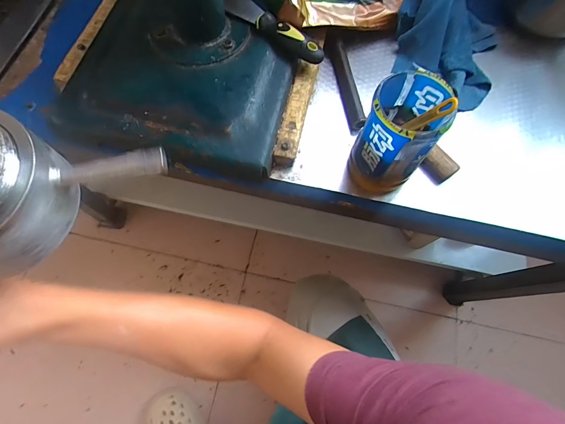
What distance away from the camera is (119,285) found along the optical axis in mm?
825

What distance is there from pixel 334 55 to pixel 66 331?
0.499 meters

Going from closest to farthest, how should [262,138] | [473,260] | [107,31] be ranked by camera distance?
[262,138]
[107,31]
[473,260]

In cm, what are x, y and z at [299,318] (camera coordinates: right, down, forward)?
(3.3, 20.5, 60.3)

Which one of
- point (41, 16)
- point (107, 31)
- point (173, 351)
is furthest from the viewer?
point (41, 16)

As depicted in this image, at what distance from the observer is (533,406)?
207 millimetres

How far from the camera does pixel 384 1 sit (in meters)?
0.511

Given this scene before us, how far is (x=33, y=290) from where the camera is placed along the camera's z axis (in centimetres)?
26.3

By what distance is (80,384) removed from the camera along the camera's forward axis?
0.791m

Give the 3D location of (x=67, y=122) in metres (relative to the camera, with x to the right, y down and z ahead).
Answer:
(-0.280, -0.117, 0.408)

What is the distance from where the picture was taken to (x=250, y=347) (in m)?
0.347

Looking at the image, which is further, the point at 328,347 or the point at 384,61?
the point at 384,61

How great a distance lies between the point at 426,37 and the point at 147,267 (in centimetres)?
81.7

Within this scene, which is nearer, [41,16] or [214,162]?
[214,162]

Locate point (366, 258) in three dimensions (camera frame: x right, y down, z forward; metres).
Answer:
(0.236, 0.130, 0.880)

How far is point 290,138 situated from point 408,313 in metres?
0.645

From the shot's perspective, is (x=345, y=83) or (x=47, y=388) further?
(x=47, y=388)

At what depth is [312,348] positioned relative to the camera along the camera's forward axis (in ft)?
1.139

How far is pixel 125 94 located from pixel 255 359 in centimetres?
37.5

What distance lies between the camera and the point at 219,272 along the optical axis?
34.42 inches

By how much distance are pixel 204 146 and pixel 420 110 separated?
26.7cm

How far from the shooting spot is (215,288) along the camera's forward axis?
85.7cm

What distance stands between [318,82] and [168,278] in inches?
25.43
